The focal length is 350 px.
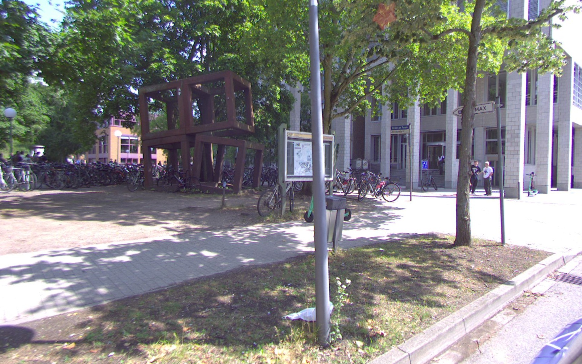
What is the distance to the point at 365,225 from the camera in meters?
8.24

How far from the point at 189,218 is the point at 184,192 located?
6.10 metres

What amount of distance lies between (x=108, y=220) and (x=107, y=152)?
74.3 meters

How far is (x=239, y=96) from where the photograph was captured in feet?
59.1

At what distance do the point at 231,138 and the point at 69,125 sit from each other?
8.96m

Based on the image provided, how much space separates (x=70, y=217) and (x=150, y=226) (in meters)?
1.98

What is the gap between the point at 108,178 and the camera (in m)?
18.1

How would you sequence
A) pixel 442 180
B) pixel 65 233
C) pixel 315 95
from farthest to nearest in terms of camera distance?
pixel 442 180, pixel 65 233, pixel 315 95

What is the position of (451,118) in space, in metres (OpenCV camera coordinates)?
(11.41, -4.40, 25.43)

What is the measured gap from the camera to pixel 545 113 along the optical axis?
2142 cm

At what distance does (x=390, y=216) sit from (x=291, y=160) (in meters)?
3.17

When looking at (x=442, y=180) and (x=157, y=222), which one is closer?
(x=157, y=222)

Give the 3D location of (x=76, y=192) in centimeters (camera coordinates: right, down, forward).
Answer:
(-833, 38, 1335)

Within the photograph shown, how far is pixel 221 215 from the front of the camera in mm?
8648

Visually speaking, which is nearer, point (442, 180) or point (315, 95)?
point (315, 95)

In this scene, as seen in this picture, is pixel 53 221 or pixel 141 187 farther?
pixel 141 187

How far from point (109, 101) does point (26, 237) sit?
1168 centimetres

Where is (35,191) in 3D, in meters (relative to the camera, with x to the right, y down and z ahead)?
(-10.15, 0.34, 13.56)

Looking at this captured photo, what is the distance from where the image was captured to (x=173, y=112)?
55.3 feet

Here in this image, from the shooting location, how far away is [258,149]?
15311mm

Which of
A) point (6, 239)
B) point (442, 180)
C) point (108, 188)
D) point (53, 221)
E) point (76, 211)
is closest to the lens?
point (6, 239)

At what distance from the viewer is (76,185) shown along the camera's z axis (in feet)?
54.5

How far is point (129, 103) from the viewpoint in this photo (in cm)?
1533
